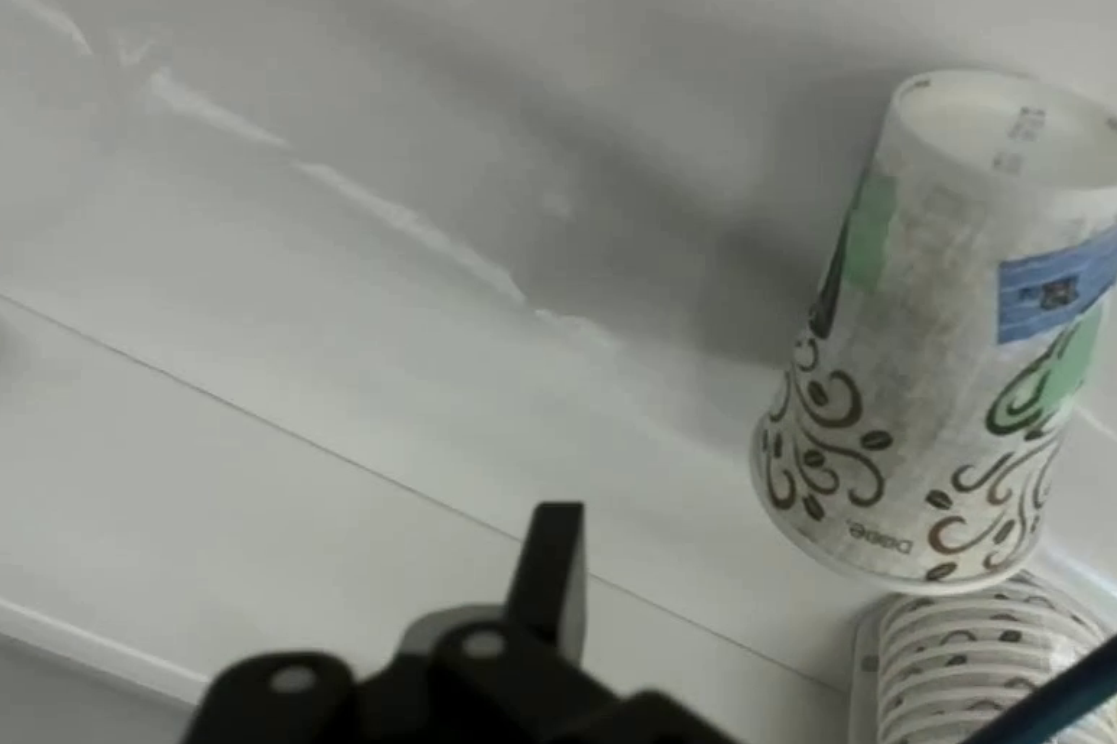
Does a 8.9 cm opening suffice to grasp the cup @ (938, 364) across its width? Yes.
Length of the cup @ (938, 364) (longest side)? 13.4 cm.
Quick one: depth of the cup @ (938, 364)? 24.3 cm.
